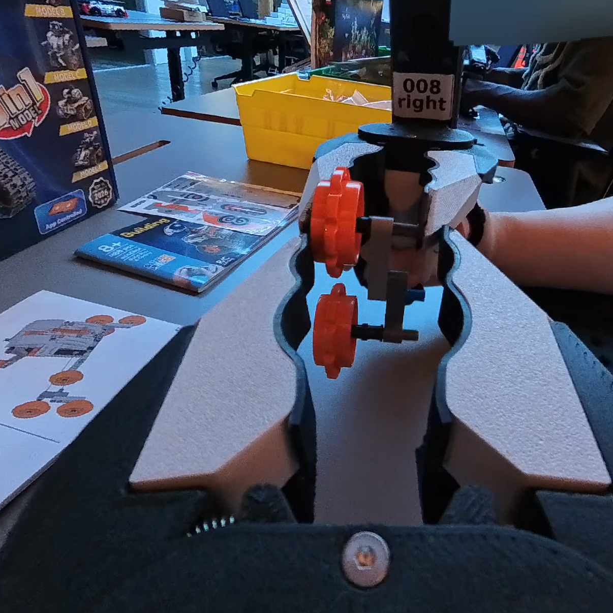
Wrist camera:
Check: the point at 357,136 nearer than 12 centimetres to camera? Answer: No.
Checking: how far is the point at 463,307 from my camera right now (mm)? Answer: 92
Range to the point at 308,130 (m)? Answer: 0.556
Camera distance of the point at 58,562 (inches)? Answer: 2.5
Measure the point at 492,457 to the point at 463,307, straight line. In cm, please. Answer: 3.8
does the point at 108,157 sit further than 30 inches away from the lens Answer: No.
